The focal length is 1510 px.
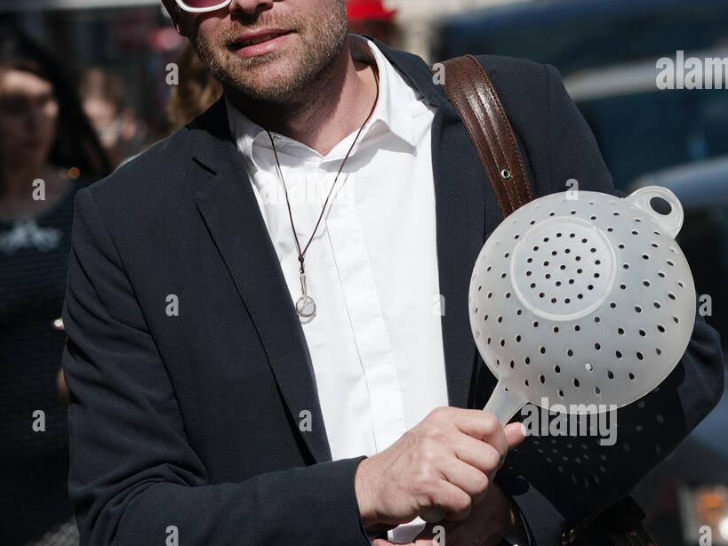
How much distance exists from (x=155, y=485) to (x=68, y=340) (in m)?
0.27

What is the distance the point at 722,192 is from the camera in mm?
5607

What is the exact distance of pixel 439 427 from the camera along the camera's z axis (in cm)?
168

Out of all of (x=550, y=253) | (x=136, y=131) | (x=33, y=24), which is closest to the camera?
(x=550, y=253)

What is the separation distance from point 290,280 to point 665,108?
6049 millimetres

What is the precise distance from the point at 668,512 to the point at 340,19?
271 centimetres

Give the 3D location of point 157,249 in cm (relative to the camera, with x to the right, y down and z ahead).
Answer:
(-28, -3, 206)

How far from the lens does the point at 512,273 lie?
1616mm

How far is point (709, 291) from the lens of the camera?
5.40 m

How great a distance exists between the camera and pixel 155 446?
1.97 metres

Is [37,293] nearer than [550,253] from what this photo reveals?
No

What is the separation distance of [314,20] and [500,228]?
20.4 inches

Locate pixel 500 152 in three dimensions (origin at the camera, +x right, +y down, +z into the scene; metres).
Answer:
(0.19, -0.17, 2.08)

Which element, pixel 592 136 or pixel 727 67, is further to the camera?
pixel 727 67

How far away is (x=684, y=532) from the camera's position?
4384 millimetres

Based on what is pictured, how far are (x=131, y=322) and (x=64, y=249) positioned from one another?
211 centimetres

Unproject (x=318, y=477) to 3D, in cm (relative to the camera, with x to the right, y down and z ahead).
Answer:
(-6, 25, 185)

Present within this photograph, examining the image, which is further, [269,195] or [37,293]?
[37,293]

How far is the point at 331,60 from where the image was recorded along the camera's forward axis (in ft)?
6.77

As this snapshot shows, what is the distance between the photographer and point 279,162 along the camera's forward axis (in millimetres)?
2169

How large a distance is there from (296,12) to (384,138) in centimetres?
24

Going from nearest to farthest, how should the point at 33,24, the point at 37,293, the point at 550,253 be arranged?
the point at 550,253, the point at 37,293, the point at 33,24

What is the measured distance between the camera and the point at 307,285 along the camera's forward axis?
2.07 meters
